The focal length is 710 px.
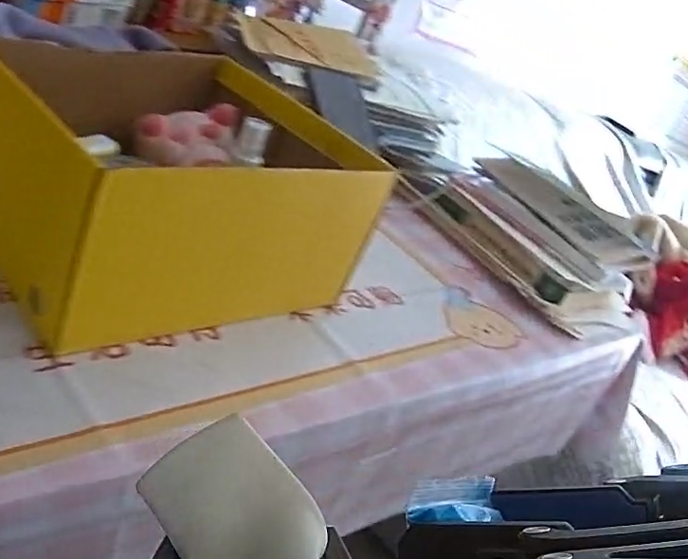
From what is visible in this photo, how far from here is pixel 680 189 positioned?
103.64 inches

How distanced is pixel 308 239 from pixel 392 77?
0.62 metres

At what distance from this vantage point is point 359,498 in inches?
21.08

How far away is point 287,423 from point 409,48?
1259 mm

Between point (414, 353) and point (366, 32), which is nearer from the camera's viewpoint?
point (414, 353)

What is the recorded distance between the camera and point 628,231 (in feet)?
2.62

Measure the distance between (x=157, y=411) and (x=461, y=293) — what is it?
1.270 feet

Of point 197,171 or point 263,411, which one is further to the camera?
point 263,411

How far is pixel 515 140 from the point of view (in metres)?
1.64

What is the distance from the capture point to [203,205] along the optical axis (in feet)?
1.26

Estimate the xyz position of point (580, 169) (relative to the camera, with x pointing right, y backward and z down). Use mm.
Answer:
(668, -1912, -322)

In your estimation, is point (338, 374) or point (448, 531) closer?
point (448, 531)

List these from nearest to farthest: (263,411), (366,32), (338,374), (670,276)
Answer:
(263,411) → (338,374) → (366,32) → (670,276)

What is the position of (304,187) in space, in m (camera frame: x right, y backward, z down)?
(-0.024, -0.438, -0.057)

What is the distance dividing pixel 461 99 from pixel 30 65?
1.15 metres

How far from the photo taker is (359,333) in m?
0.54

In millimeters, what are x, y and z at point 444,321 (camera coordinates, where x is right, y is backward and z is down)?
(89, -620, 36)

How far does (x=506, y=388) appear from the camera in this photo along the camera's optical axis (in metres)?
0.60

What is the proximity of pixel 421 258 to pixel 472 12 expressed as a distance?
46.96 inches

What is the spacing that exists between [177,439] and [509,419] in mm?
390

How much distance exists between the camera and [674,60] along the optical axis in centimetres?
255.7

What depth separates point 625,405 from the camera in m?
0.89

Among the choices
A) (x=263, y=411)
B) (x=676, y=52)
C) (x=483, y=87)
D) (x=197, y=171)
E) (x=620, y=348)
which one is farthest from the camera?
(x=676, y=52)
